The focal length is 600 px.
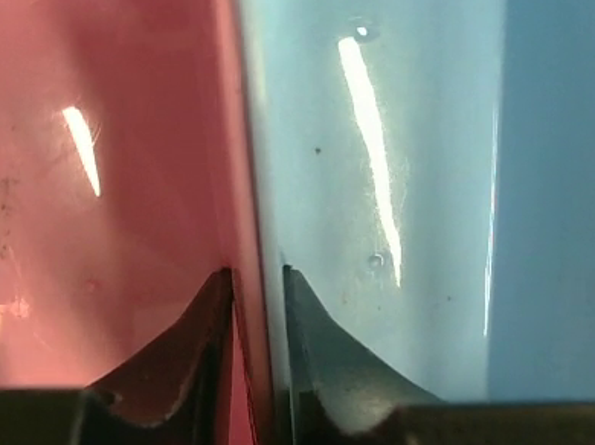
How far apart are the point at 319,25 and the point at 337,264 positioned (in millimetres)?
70

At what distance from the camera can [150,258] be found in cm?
17.2

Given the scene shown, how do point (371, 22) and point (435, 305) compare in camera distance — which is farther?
point (435, 305)

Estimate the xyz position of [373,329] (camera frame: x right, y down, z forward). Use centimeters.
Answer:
(2.4, 3.4, 19.5)

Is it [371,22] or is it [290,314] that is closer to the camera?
[290,314]

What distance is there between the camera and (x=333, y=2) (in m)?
0.155

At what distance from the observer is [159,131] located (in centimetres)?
15.8

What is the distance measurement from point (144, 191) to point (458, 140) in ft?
0.301

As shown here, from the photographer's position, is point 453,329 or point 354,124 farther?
point 453,329

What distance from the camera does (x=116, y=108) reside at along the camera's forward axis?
15.5cm

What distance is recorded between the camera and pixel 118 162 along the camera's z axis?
0.161 metres

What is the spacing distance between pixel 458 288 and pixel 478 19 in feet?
0.270

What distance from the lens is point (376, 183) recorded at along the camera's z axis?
177 millimetres

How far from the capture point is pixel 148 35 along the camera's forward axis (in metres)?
0.146

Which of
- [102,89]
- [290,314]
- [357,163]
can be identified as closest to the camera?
[290,314]

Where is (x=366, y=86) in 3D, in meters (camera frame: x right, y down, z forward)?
(0.019, -0.038, 0.166)

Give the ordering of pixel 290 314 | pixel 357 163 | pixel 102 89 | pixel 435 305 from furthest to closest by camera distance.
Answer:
pixel 435 305 > pixel 357 163 > pixel 102 89 > pixel 290 314

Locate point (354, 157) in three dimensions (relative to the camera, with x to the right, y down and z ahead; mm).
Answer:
(16, -19, 172)

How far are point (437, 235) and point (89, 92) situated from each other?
110 mm

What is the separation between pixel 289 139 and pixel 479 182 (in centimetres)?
6.1

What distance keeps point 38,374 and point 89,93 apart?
8.9cm

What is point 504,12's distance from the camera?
0.165 metres

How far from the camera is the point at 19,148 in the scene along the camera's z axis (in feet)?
0.514
